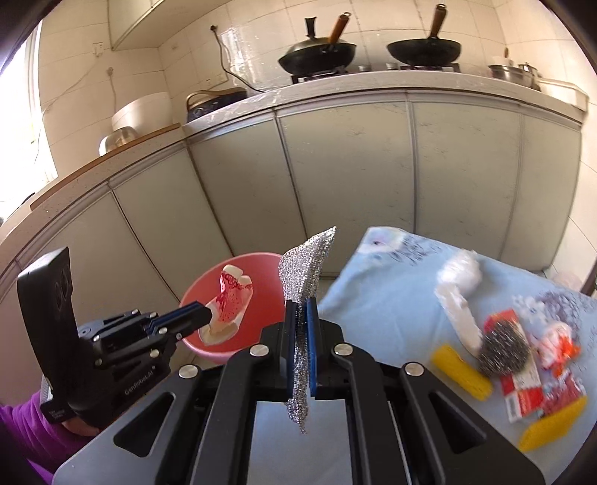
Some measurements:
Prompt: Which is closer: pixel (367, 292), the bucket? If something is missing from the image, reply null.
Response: Pixel (367, 292).

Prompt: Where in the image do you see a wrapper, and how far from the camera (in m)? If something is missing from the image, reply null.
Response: (229, 307), 0.222 m

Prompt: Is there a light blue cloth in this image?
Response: Yes.

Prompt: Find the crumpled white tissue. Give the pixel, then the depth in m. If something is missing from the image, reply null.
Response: (459, 287), 0.233 m

